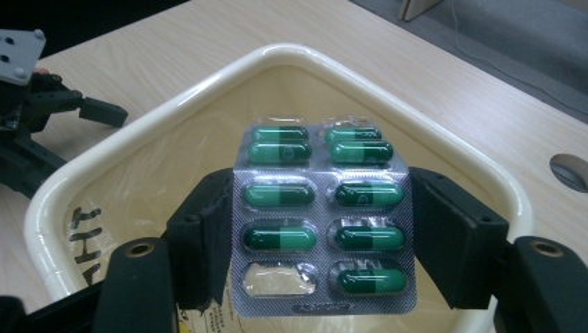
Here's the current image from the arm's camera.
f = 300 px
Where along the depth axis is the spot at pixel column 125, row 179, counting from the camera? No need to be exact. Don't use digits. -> One hundred forty-six millimetres
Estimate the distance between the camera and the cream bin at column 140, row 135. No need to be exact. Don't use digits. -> One hundred thirty-nine millimetres
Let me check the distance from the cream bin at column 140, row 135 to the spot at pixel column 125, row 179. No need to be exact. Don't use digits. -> Twenty-five millimetres
